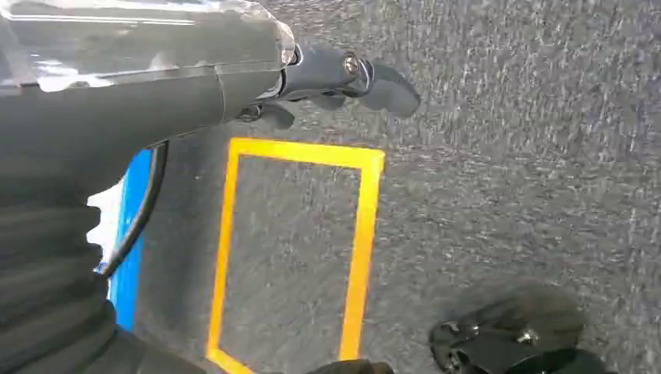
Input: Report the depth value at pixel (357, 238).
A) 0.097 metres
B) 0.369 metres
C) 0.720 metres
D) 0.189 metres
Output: B
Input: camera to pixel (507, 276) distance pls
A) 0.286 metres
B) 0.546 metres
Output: A
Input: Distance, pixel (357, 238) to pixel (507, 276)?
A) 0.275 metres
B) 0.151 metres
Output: B
